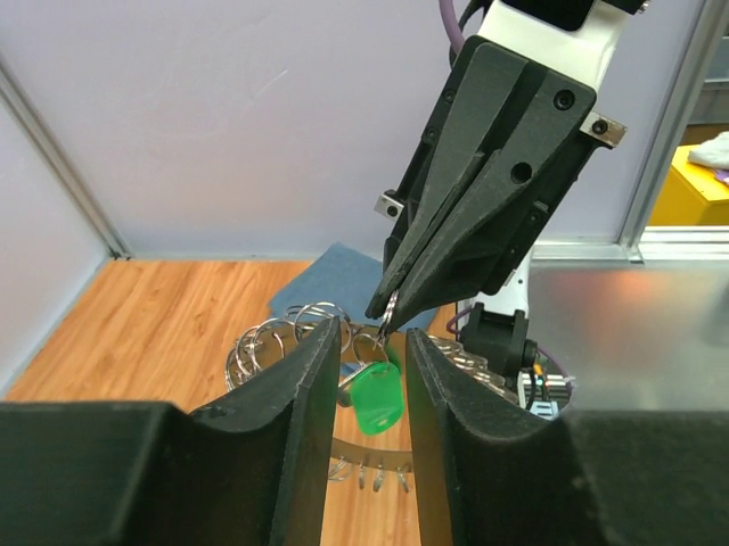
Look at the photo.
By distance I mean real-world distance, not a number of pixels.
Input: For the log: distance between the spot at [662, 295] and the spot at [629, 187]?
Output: Approx. 18.3 cm.
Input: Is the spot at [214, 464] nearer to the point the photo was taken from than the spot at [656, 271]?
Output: Yes.
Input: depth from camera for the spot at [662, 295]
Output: Approx. 70.0 cm.
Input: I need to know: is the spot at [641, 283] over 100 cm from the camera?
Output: No.
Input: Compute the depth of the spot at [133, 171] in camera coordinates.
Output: Approx. 82.0 cm.
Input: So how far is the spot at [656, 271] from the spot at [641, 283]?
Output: Approx. 4.4 cm.
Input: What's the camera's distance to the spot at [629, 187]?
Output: Approx. 72.4 cm.
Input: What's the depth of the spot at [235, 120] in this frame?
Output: Approx. 72.5 cm.
